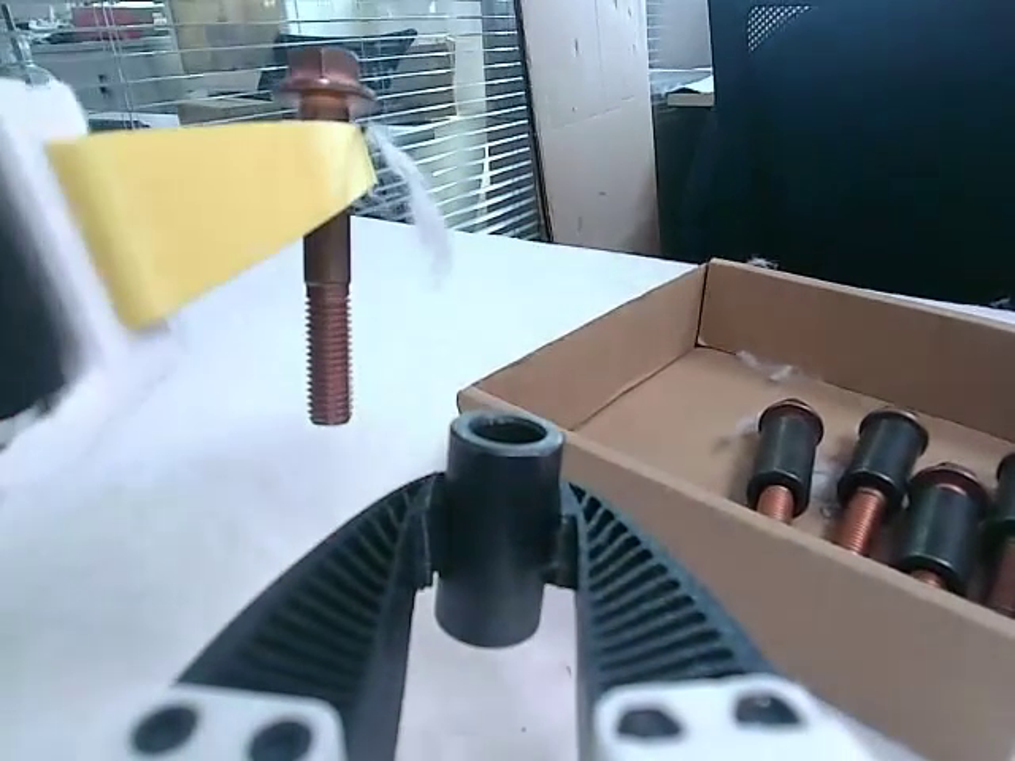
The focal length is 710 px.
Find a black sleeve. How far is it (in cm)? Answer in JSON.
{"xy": [500, 525], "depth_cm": 11.8}
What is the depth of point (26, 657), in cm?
18.5
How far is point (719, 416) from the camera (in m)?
0.273
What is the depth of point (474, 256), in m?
0.443
